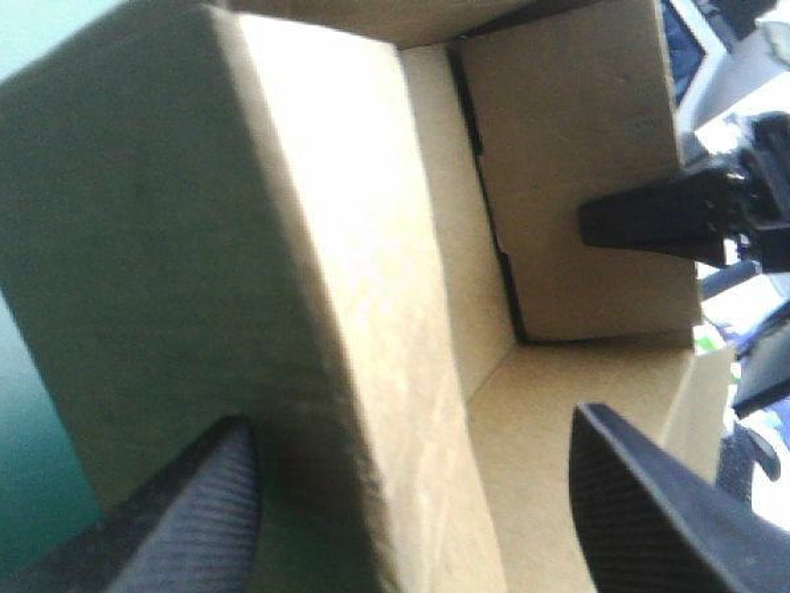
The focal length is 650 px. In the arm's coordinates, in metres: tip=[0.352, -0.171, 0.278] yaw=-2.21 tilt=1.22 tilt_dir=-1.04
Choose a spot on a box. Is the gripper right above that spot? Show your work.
Box: at (240, 224)
Going straight down, the gripper lands at: (392, 466)
Offset right in the picture ≈ -0.046 m
Offset up in the picture ≈ 0.024 m
Picture right, in the arm's axes = (cos(yaw), sin(yaw)) = (cos(-2.21), sin(-2.21)) = (-0.597, -0.803)
Picture up, in the arm's axes = (-sin(yaw), cos(yaw)) = (0.803, -0.597)
Move = offset right · picture right + offset up · picture up = -0.046 · (-0.597, -0.803) + 0.024 · (0.803, -0.597) = (0.047, 0.023) m
Target = tip + move = (0.352, -0.171) + (0.047, 0.023) = (0.399, -0.148) m
Distance to move = √(0.047² + 0.023²) = 0.052 m
Lined up (within 0.02 m)? 0.052 ≥ 0.02, so no
